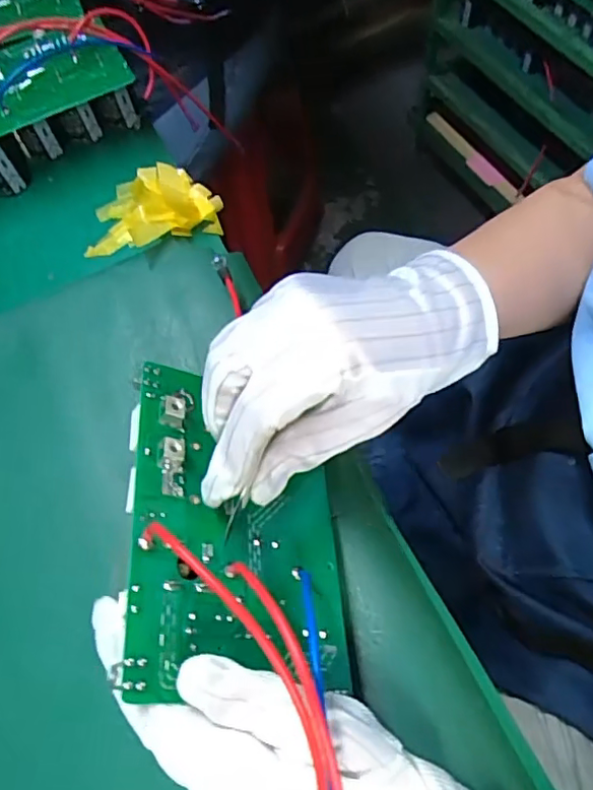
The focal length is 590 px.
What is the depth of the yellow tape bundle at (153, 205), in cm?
45.8
